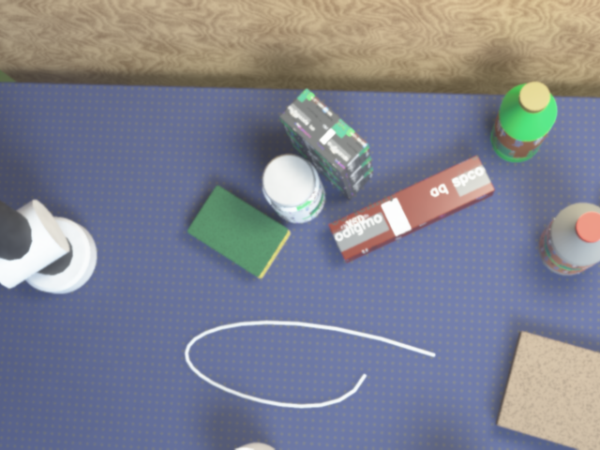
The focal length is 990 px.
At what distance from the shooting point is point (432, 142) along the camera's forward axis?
3.931 ft

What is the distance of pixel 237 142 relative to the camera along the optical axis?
48.21 inches

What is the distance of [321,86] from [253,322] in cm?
33.6

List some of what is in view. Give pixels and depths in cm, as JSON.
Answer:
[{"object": "jar", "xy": [293, 188], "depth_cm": 109.4}, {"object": "bottle", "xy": [523, 122], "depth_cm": 104.1}, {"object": "sponge", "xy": [239, 232], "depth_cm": 118.1}]

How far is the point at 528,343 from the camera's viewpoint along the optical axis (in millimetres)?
1122

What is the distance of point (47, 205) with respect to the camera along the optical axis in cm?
123.9

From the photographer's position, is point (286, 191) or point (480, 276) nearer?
point (286, 191)

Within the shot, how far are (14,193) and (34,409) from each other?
270 millimetres

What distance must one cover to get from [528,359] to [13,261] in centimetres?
58.2

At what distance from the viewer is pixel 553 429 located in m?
1.105

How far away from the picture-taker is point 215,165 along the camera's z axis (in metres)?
1.223

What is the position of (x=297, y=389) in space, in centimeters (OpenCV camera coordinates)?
(-0.3, 19.5, 117.1)

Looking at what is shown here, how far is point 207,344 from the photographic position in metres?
1.191

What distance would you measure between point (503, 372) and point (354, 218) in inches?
9.78

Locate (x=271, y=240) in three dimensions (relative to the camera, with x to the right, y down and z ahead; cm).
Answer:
(-3.4, 1.8, 117.5)

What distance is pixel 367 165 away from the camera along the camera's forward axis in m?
1.123
